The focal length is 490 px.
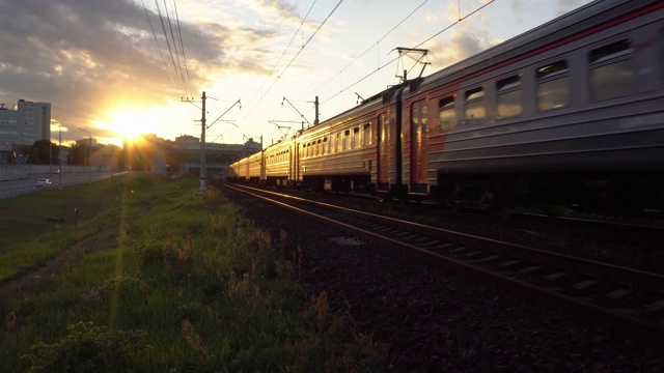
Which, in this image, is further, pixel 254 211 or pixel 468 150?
pixel 254 211

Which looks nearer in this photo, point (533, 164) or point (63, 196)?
point (533, 164)

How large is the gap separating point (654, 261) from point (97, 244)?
16.8 meters

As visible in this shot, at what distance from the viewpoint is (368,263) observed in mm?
7348

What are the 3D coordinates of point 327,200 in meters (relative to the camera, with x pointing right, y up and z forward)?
(-0.20, -0.61, 21.28)

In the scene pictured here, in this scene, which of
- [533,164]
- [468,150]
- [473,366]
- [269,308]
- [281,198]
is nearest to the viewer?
[473,366]

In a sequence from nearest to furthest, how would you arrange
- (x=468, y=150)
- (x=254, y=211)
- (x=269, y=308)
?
(x=269, y=308), (x=468, y=150), (x=254, y=211)

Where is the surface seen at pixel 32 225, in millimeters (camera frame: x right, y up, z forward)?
(-17723, -2304, 29094)

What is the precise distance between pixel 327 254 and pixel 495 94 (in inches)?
167

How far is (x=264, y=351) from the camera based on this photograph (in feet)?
13.6

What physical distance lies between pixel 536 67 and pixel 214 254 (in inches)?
247

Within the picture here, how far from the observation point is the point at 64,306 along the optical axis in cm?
688

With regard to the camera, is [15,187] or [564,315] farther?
[15,187]

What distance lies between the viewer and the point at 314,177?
25.4 metres

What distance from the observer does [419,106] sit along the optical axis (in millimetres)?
12094

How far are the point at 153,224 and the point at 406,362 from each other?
712 inches

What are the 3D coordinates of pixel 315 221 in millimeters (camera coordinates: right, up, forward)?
(-440, -950, 13430)

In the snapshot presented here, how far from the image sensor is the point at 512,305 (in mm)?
4848

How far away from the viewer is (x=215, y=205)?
24297 mm

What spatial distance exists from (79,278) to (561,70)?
889cm

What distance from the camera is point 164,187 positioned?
242 feet

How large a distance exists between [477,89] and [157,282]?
6.78m

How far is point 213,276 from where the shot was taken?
23.9 ft
